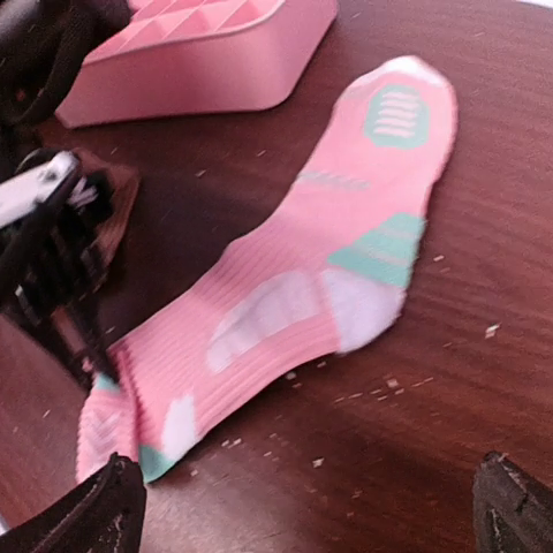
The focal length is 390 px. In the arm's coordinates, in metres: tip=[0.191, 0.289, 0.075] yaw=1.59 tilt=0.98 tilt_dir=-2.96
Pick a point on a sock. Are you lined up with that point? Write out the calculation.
Sock: at (307, 288)
Spot straight below the gripper: (347, 484)
Error right in the picture ≈ -0.013 m
Error up in the picture ≈ 0.092 m
Picture right, in the arm's axes = (cos(yaw), sin(yaw)) = (cos(1.59), sin(1.59)) = (-0.019, 1.000)
Picture up, in the arm's axes = (-sin(yaw), cos(yaw)) = (-1.000, -0.019)
Move = error right × picture right + error up × picture up = -0.013 × (-0.019, 1.000) + 0.092 × (-1.000, -0.019) = (-0.092, -0.015) m
New position = tip + move = (0.191, 0.289) + (-0.092, -0.015) = (0.099, 0.274) m
Length of the move = √((-0.092)² + (-0.015)²) = 0.093 m
Lined up (within 0.02 m)? 0.093 ≥ 0.02, so no
